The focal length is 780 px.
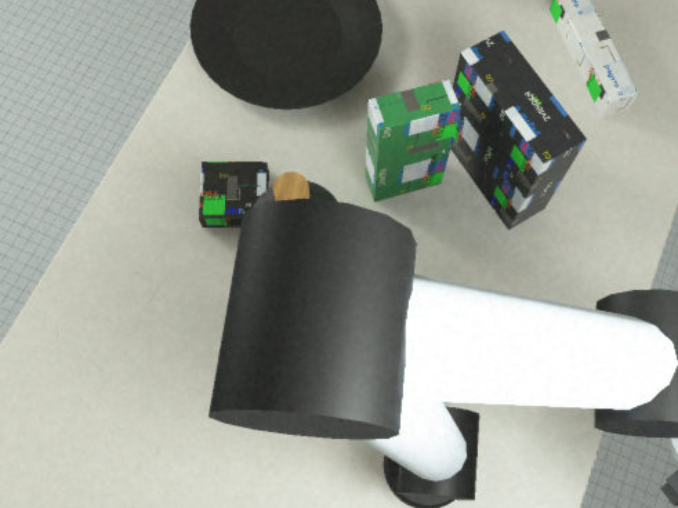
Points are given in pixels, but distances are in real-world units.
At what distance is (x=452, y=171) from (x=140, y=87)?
121.2cm

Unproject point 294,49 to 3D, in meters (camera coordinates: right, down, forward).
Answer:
(-0.059, -0.278, 1.072)

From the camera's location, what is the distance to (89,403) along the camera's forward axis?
3.022ft

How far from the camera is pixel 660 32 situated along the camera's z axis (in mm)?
1084

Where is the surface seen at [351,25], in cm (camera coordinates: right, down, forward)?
(1.8, -31.4, 108.0)

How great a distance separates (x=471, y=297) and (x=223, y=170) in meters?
0.67

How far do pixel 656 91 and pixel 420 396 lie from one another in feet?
2.84

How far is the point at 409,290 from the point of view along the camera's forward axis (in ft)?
1.05

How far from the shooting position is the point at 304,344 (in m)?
0.28

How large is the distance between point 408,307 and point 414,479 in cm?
44.8

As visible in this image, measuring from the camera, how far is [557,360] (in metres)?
0.38

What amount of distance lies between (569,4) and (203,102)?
513mm

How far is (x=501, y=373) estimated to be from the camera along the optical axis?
356 mm

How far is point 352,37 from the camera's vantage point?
42.23 inches

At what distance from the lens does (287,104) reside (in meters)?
1.03

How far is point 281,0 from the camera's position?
1098mm

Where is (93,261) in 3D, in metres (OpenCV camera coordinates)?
(-0.295, 0.009, 0.978)
